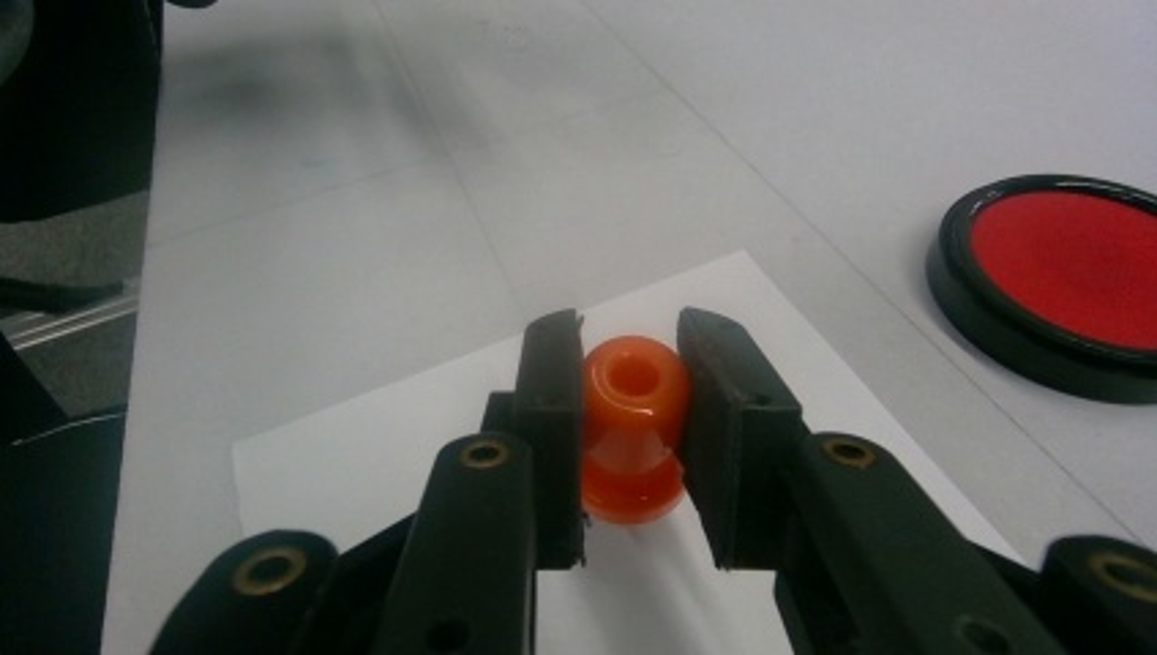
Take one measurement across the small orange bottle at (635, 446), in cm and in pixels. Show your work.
Actual size ≈ 2.9 cm
Opposite edges: (633, 523), (638, 337)
Apparent size = √((638 - 633)² + (523 - 337)²) = 186 px
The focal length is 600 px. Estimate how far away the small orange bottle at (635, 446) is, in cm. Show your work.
Depth = focal length · actual size / apparent size = 600 · 2.9 / 186 = 9.4 cm
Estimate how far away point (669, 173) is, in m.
0.202
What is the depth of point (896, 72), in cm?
23.0
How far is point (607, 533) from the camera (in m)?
0.128
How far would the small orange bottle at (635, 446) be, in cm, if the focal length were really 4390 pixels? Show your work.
Depth = focal length · actual size / apparent size = 4390 · 2.9 / 186 = 68.4 cm
